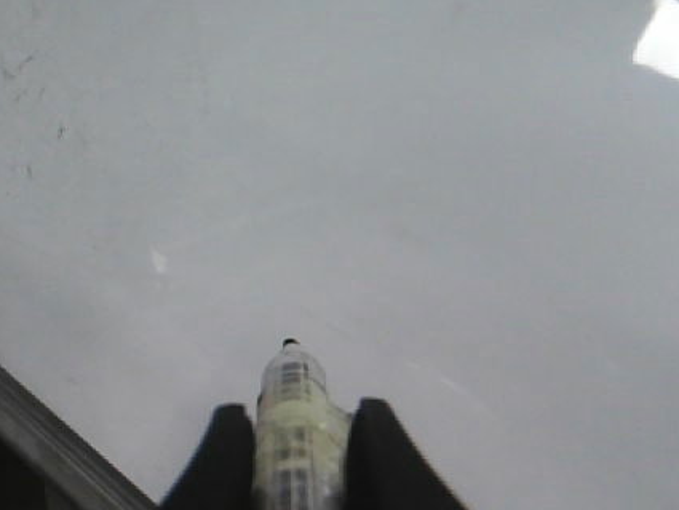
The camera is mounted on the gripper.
camera-to-white marker at (x=296, y=459) distance:
103 millimeters.
camera-to-pixel (x=537, y=250) distance:
257 millimeters.
camera-to-pixel (x=21, y=459) distance:
291 millimeters.
camera-to-pixel (x=77, y=107) distance:
312 millimeters.
camera-to-pixel (x=529, y=424) distance:
250 millimeters.
camera-to-pixel (x=392, y=234) distance:
271 millimeters.
range to pixel (x=604, y=135):
257 millimeters.
